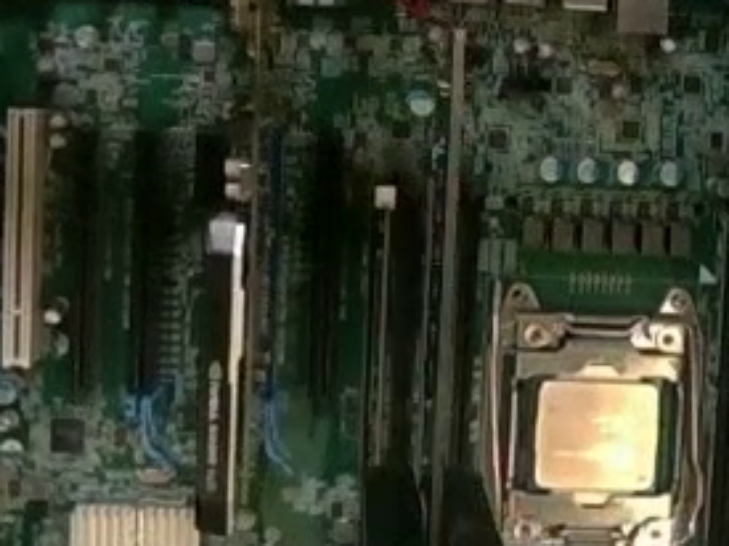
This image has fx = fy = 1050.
Q1. Tell me the distance from the camera to the spot at pixel x=99, y=184. Answer in m.
A1. About 0.349 metres

Q2. How far away from the viewer does the spot at pixel x=698, y=170 sit (m)?
A2. About 0.365 metres

Q3. In this photo, does the spot at pixel x=404, y=19 lie less than 0.2 metres from the point the shot was taken from? Write 1 for yes and 0 for no.
A3. 0

Q4. What's the 3D distance the spot at pixel x=698, y=170 to the spot at pixel x=83, y=523 (m)?
A4. About 0.244 metres

Q5. The spot at pixel x=263, y=449 is how far from the camera (m)?
A5. About 0.371 metres

Q6. In this picture, how far from the camera is the spot at pixel x=64, y=123 (m)?
A6. About 0.342 metres

